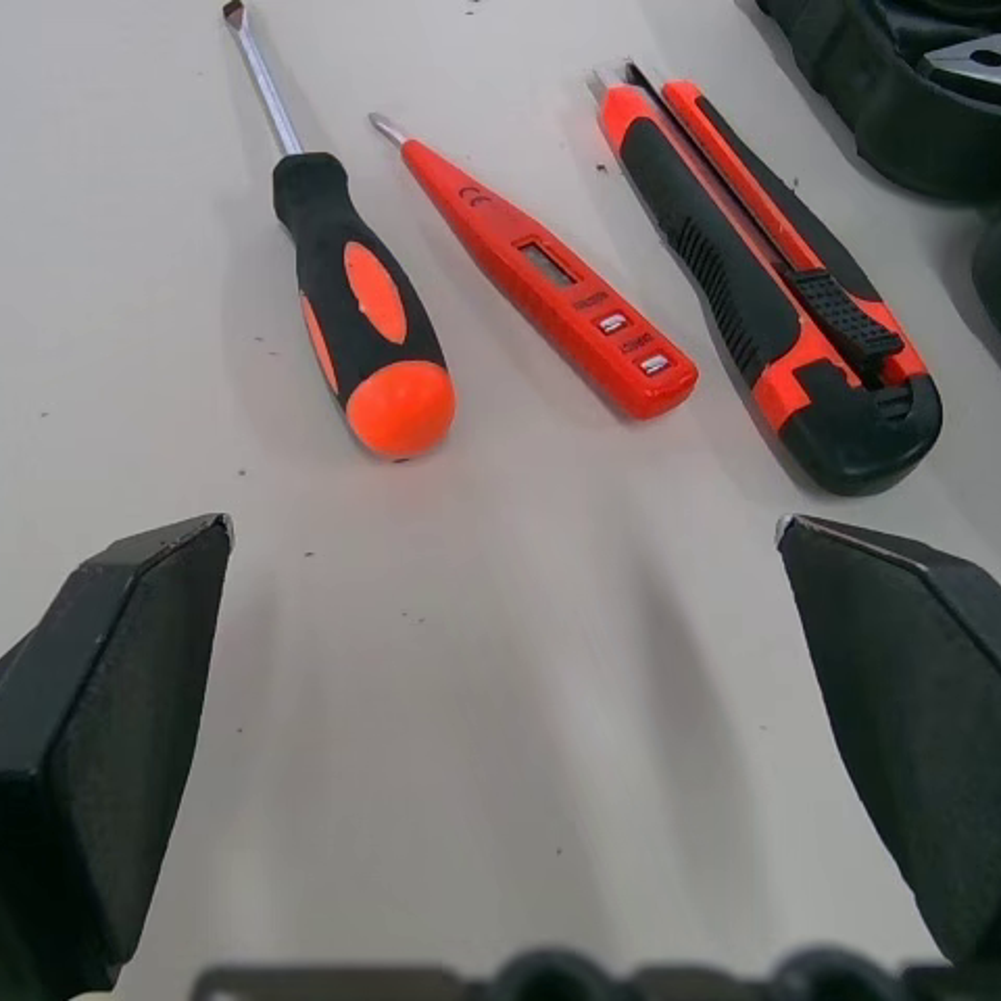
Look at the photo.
The orange tester screwdriver @ (620, 353): how wide? I need it in cm. Answer in JSON. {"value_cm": 1.8}
depth of the orange-and-black utility knife @ (833, 370)
I need it in cm. Answer in JSON. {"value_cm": 17.1}
